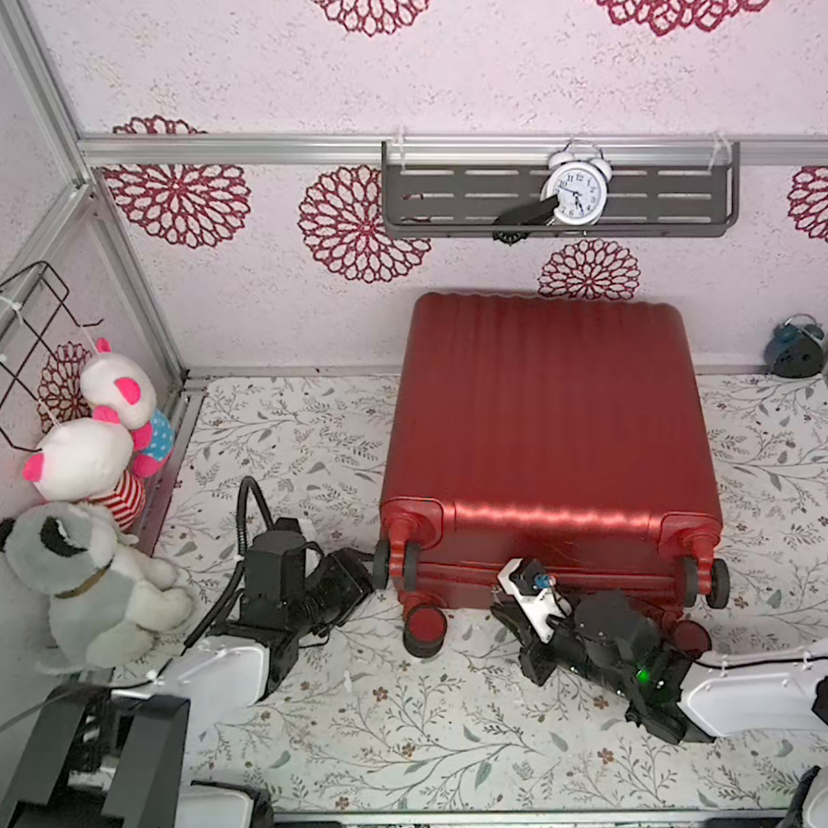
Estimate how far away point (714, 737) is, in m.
0.64
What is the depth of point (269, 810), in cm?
68.2
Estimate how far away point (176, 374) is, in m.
1.25
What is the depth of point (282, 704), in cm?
86.6
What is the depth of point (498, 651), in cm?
91.4
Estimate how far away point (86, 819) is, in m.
0.43
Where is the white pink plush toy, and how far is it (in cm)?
(120, 390), 93.5 cm
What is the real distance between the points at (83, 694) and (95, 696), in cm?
1.0
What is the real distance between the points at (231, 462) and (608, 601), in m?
0.69
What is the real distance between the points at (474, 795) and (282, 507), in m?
0.50
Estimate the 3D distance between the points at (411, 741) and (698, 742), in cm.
35.1
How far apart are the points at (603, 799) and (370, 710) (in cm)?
29.8
